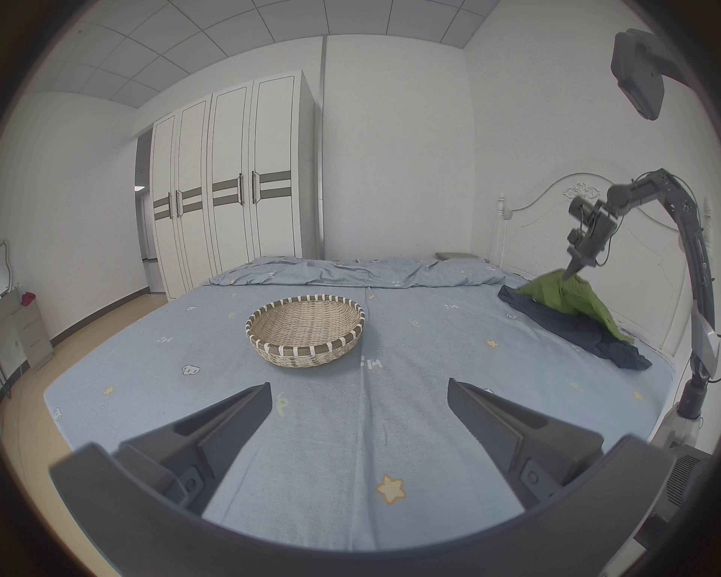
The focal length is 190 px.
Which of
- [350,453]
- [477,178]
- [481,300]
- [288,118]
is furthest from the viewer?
[477,178]

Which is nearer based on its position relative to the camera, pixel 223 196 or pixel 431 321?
pixel 431 321

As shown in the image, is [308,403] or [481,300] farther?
[481,300]

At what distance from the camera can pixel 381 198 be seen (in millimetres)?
1745

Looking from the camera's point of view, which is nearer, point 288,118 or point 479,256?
point 288,118

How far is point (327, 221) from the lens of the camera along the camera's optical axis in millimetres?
1810

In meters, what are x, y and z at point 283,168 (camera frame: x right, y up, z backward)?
(-0.540, 0.849, -1.186)

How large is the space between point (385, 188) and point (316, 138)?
0.805 meters

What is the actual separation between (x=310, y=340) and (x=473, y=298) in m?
0.661

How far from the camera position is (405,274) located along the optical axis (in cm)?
91.9

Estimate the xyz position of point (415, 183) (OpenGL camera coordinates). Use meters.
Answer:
(0.523, 1.009, -1.697)

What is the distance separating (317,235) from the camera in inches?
71.88

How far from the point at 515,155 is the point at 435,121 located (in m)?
0.905

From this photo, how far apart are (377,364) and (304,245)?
1.264 m

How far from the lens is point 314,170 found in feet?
5.360

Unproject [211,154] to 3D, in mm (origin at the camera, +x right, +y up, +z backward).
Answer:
(-1169, 1051, -1100)

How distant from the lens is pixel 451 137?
4.990 feet

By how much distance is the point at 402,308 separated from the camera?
2.178 feet

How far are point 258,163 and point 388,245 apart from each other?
1.332 m

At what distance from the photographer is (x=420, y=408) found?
285 mm

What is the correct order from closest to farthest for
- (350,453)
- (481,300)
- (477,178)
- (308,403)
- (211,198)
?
(350,453) < (308,403) < (481,300) < (211,198) < (477,178)

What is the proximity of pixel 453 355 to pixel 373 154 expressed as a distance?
6.074ft

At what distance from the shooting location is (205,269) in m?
1.419
